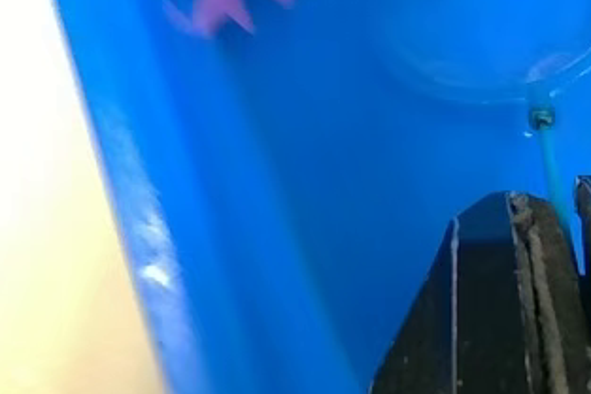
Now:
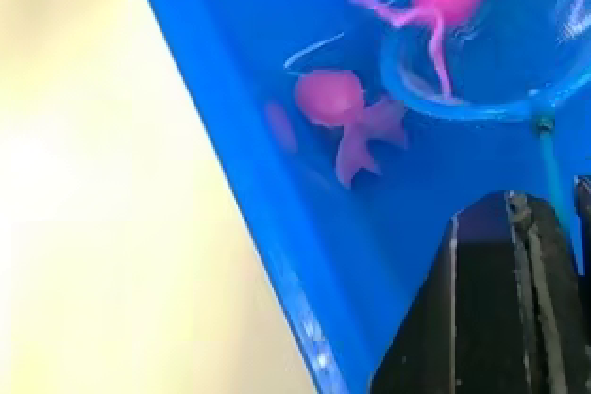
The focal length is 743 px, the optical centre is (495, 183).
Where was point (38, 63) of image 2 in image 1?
out of view
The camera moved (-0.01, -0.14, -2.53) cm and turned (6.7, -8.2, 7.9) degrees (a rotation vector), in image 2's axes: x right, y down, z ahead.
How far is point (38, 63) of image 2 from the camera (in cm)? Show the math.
Same point in image 1: out of view, so can't triangulate
Depth ≈ 30.0 cm
